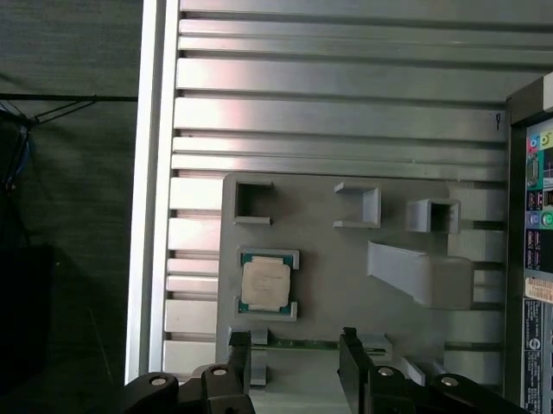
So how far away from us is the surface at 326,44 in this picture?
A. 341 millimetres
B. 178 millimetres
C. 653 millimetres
A.
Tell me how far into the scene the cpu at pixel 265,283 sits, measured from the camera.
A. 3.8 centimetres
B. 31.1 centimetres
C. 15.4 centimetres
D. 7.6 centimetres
B.
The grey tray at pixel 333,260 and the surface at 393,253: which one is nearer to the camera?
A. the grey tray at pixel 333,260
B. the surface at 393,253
B.
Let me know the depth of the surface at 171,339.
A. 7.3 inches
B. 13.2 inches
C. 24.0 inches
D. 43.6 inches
B.
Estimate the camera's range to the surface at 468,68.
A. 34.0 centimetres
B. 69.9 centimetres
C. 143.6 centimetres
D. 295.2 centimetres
A.
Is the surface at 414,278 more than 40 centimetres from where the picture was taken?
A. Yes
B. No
B.
